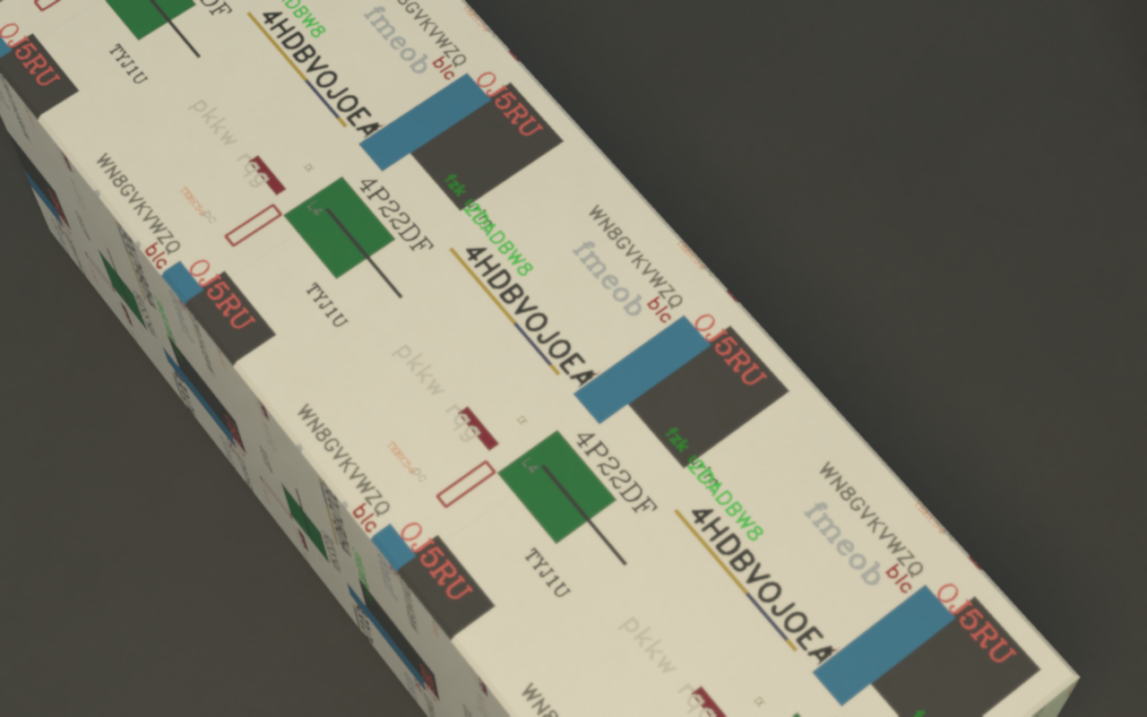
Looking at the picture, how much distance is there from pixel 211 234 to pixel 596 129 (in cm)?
11.6

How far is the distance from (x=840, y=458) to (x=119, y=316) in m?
0.159

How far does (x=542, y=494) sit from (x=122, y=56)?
0.351ft

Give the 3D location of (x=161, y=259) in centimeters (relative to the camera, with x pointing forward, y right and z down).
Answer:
(38.3, -6.6, -1.6)

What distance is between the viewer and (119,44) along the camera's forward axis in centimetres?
40.1

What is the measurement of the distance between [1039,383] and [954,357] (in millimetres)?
17

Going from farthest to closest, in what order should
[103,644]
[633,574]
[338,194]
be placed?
[103,644] → [338,194] → [633,574]

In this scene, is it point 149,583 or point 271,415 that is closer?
point 271,415

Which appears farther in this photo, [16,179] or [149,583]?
[16,179]

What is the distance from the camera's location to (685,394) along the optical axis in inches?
14.63

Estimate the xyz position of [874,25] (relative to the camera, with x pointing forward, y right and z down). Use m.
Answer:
(0.489, 0.062, -0.069)

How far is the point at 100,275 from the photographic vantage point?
0.445 meters

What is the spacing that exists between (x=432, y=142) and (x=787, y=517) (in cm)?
8.7

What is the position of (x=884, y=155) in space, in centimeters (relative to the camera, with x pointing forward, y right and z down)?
(47.6, 6.2, -4.1)

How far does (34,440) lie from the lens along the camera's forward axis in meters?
0.450

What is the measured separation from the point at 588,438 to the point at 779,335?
9.9 centimetres

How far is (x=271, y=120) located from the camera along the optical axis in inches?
15.51

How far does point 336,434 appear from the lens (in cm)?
36.9

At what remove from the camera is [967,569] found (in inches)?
14.12

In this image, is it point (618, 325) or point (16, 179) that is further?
point (16, 179)

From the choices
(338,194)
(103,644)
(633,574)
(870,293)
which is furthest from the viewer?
(870,293)

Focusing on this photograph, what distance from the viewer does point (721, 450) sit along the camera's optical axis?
1.205ft

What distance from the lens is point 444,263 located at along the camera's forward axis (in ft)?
1.253
